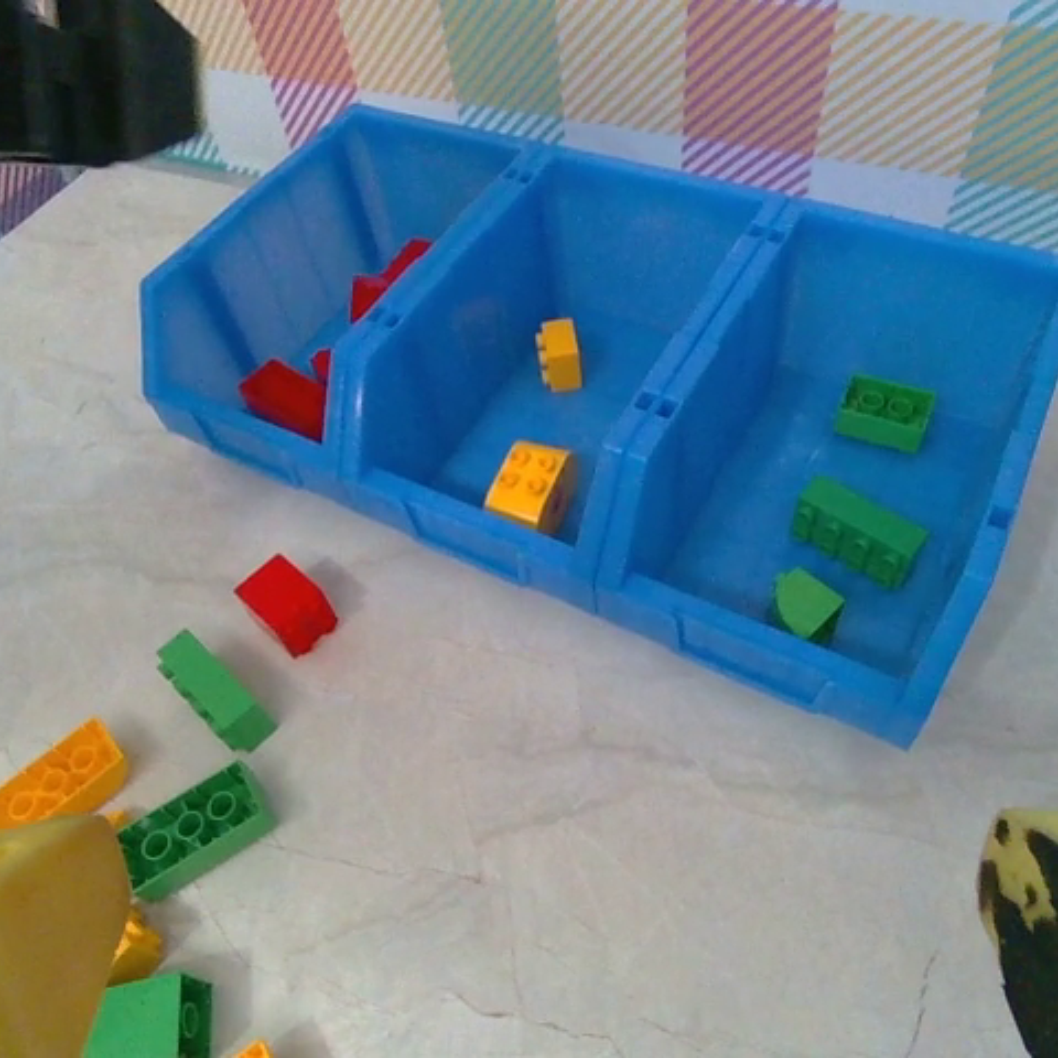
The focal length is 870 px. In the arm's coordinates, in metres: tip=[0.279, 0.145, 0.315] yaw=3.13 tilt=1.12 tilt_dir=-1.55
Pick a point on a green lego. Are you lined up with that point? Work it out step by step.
Green lego: at (201, 827)
Going straight down, the gripper lands: below the image
Offset right in the image ≈ -0.178 m
Offset up in the image ≈ 0.107 m
Image right, in the arm's axes = (cos(yaw), sin(yaw)) = (cos(3.13), sin(3.13)) = (-1.000, 0.012)
Image up, in the arm's axes = (-sin(yaw), cos(yaw)) = (-0.012, -1.000)
Move = offset right * image right + offset up * image up = -0.178 * (-1.000, 0.012) + 0.107 * (-0.012, -1.000) = (0.177, -0.109) m
Target = tip + move = (0.279, 0.145) + (0.177, -0.109) = (0.456, 0.036) m
Distance to move = sqrt(0.177^2 + (-0.109)^2) = 0.208 m
Lined up (within 0.02 m)? 0.208 >= 0.02, so no
